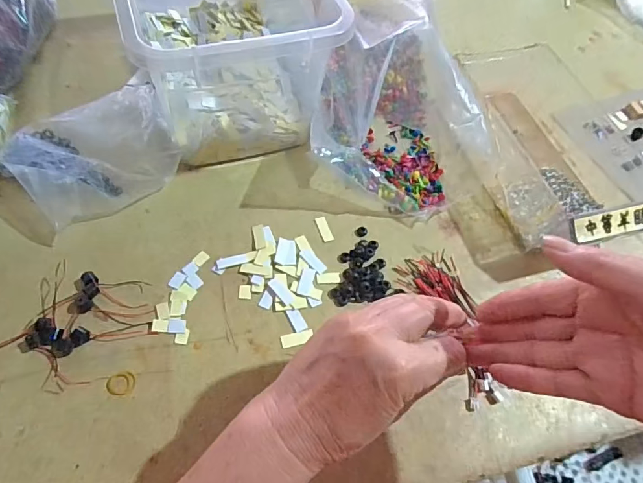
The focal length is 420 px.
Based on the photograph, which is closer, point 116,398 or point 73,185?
point 116,398

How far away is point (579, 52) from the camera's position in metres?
0.64

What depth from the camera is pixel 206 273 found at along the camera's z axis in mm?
377

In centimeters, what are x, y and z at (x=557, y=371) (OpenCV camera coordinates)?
(13.3, 7.4, 25.1)

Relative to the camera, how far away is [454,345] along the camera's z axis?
0.26 metres

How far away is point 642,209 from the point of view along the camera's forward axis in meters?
0.40

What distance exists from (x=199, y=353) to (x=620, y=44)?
2.409 feet

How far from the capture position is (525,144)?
52.0cm

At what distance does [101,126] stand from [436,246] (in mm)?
353

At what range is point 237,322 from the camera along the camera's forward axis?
358 mm

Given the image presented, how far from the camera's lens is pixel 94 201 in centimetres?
38.0

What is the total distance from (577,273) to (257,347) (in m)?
0.23

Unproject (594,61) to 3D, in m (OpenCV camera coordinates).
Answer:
(0.381, -0.253, 0.629)

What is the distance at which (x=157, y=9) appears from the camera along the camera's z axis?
1.733ft

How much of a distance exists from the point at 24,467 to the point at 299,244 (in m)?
0.27

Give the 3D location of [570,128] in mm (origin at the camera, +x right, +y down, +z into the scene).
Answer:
(303, -139, 547)

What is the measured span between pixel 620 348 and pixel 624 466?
0.71 m

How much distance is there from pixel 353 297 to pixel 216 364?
5.16 inches

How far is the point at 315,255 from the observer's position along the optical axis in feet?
1.31

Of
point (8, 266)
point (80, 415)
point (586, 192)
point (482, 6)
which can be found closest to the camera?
point (80, 415)

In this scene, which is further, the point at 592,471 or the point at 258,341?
the point at 592,471

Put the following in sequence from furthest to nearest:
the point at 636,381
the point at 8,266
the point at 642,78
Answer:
the point at 642,78, the point at 8,266, the point at 636,381

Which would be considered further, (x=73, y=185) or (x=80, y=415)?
(x=73, y=185)
